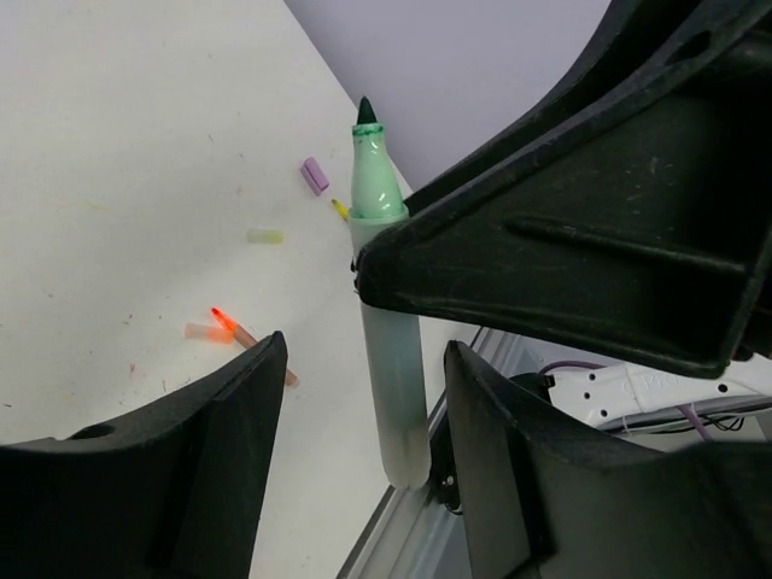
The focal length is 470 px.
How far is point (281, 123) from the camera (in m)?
0.58
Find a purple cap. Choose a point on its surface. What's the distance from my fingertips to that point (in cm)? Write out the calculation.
Where the fingertips would meet: pixel (365, 348), depth ≈ 14.9 cm
Purple cap: pixel (311, 171), depth ≈ 56.9 cm
Forward = object depth - fingertip depth = 56.9 - 14.9 = 42.0 cm
Right of the fingertips ≈ -8.1 cm
Down from the fingertips ≈ -16.3 cm
Total distance = √(forward² + right² + down²) = √(42.0² + (-8.1)² + (-16.3)²) = 45.8 cm
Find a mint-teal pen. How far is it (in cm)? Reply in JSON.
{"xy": [392, 332], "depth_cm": 11.3}
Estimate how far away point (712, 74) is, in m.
0.09
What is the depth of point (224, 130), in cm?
51.4
